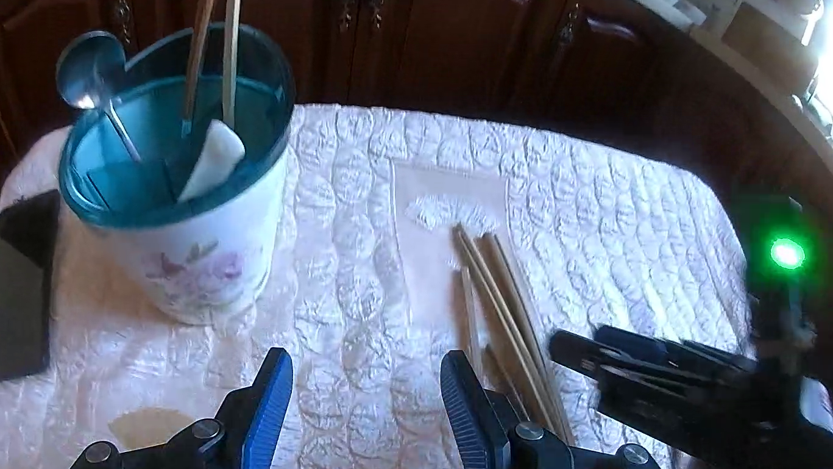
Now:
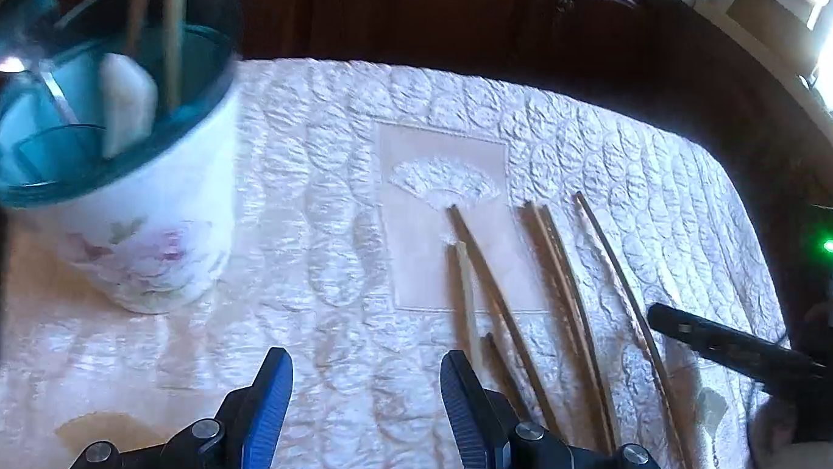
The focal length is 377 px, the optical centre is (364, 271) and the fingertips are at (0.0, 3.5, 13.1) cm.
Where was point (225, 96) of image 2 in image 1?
[284, 150]
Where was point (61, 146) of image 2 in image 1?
[124, 176]
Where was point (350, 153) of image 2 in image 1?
[370, 191]
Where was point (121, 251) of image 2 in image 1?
[192, 269]
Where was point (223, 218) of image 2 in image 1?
[269, 245]
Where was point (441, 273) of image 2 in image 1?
[448, 294]
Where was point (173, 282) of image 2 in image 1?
[226, 297]
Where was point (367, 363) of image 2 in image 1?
[387, 367]
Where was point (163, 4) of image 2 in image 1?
[222, 61]
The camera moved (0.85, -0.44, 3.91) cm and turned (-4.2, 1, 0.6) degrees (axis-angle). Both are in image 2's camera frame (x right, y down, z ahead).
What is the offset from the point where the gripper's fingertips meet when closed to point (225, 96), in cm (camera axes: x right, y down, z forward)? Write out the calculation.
Same point in image 1: (284, 150)
Lens distortion: too large to triangulate
Depth by eye ≈ 11.1 cm
Right of the camera ≈ -4.7 cm
Down from the camera ≈ -5.9 cm
From the fingertips = (right, down, depth) - fingertips = (-4.7, -5.9, 11.1) - (0.0, 3.5, 13.1) = (-4.7, -9.4, -2.0) cm
Between the fingers? no
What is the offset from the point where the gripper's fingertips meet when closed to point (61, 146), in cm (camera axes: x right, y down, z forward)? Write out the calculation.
Same point in image 1: (124, 176)
Lens distortion: too large to triangulate
Depth by eye ≈ 12.5 cm
Right of the camera ≈ -14.0 cm
Down from the camera ≈ -5.8 cm
From the fingertips = (right, down, depth) - fingertips = (-14.0, -5.8, 12.5) - (0.0, 3.5, 13.1) = (-14.0, -9.3, -0.6) cm
Between the fingers? no
